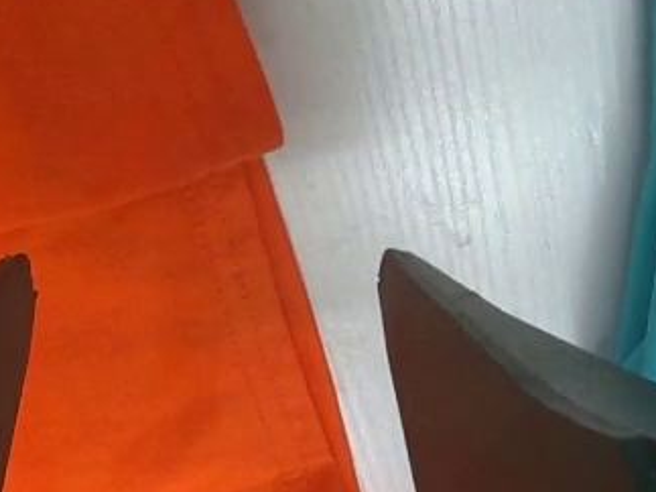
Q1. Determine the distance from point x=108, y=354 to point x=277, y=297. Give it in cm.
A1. 4.7 centimeters or so.

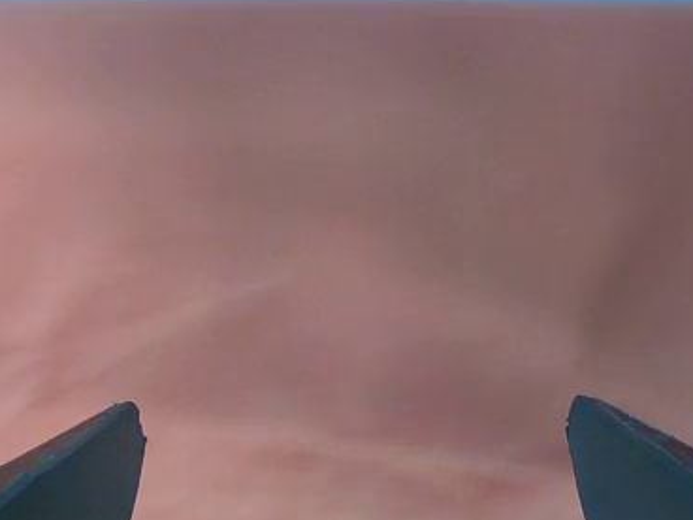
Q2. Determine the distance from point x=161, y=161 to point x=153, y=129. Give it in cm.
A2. 0.8 centimeters or so.

